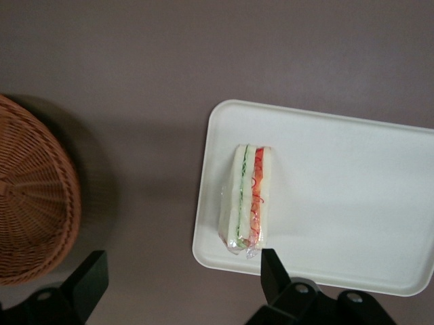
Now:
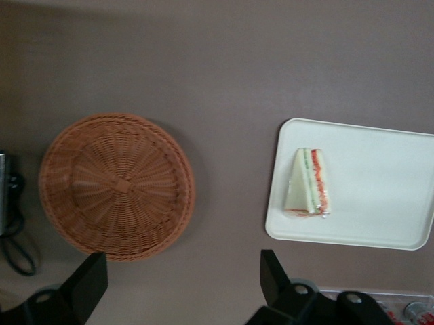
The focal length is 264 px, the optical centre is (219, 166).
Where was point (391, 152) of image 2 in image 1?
[381, 155]
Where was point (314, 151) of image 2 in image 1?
[262, 150]
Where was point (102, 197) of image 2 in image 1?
out of view
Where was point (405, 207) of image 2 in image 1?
[398, 237]
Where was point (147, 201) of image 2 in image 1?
[32, 207]
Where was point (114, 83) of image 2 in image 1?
out of view
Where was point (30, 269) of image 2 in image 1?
out of view
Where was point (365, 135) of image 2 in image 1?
[341, 129]
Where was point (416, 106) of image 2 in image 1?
[425, 87]
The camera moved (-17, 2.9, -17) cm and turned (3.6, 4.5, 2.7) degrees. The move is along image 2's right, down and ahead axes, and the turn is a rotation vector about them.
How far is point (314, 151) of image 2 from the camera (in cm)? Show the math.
Same point in image 1: (262, 150)
Lens distortion: small
With the camera's turn undone = (262, 150) rotated by (-3.6, -4.5, -2.7) degrees = (240, 165)
Parallax in x = 240 - 314 = -74 px
Pixels from centre = 240 - 219 = 21 px
Depth = (focal length * move right - pixels from centre * move ahead) / parallax = (264 * (-17) - 21 * (-17)) / (-74) = (-4488 - (-357)) / (-74) = -4131 / (-74) = 55.8 cm
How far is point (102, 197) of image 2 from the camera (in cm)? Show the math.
Same point in image 1: out of view, so can't triangulate
Depth ~ 54.5 cm
